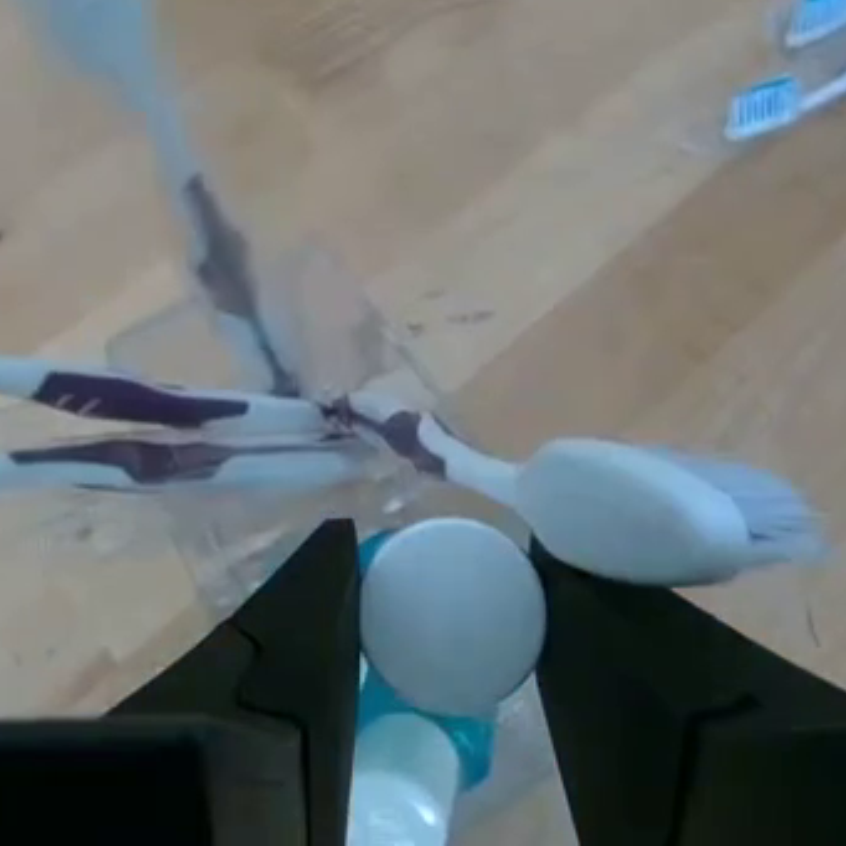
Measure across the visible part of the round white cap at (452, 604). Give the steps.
Real span ≈ 2.1 cm
Edges: (452, 519), (452, 713)
Span in the image = 713 − 519 = 194 px
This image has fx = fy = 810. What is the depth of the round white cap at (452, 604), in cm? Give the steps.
Distance from the camera = focal length × real span / span in the image = 810 × 2.1 / 194 = 8.8 cm
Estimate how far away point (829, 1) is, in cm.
31.0
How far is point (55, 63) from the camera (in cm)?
27.6
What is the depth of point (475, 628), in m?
0.09
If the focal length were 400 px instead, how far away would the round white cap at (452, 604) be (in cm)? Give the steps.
Distance from the camera = focal length × real span / span in the image = 400 × 2.1 / 194 = 4.3 cm
